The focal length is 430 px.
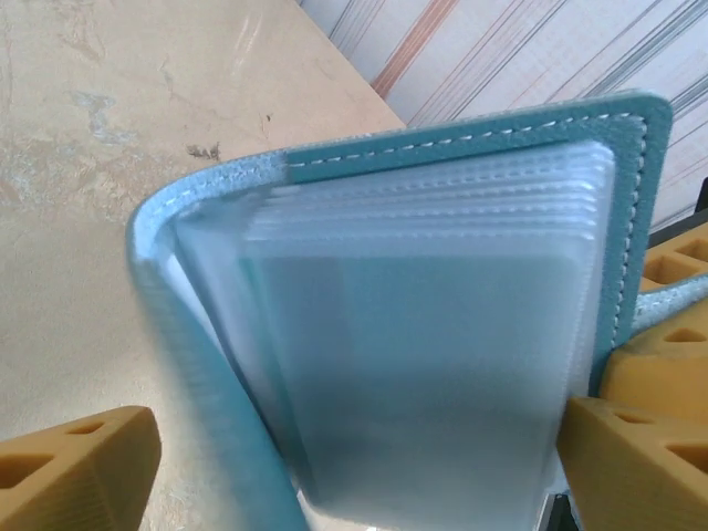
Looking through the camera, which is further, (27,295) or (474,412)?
(27,295)

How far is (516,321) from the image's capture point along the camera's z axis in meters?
0.07

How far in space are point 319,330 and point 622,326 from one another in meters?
0.06

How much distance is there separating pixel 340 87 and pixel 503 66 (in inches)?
8.73

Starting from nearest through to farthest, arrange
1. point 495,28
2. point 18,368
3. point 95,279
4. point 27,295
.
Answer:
point 18,368
point 27,295
point 95,279
point 495,28

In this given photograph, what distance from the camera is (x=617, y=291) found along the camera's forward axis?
0.08 metres

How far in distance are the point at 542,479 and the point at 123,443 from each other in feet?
0.29

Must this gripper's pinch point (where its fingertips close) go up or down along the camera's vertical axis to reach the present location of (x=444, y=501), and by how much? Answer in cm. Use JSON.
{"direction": "down", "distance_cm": 2.4}

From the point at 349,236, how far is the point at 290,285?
1.4 cm

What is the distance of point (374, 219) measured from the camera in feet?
0.22

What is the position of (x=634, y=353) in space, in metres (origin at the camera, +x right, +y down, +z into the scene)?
(0.056, 0.018, 0.084)

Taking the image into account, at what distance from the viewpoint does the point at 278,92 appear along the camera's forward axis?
19.16 inches

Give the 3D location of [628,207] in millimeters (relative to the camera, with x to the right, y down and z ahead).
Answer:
(43, -9, 66)

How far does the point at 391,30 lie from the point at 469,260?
66.7 centimetres

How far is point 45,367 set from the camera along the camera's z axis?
9.36 inches

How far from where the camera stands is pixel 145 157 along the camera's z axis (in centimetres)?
34.5

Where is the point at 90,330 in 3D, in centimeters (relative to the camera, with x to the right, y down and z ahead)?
(-15.8, 4.1, 26.0)

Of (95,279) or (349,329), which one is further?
(95,279)

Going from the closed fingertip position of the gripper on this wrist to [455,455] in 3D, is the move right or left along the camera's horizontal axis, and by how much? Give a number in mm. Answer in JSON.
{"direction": "right", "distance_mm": 22}

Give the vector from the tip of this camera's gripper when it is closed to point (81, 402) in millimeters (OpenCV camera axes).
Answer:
(-151, 44, 145)

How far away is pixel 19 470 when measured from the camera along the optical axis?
0.07 m

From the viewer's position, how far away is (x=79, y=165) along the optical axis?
1.018 feet

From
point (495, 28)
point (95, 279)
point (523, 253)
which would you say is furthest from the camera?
point (495, 28)

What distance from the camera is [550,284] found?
0.07 meters

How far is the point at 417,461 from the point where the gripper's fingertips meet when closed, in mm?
18

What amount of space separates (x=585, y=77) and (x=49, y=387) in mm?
621

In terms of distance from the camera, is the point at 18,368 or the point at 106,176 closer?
the point at 18,368
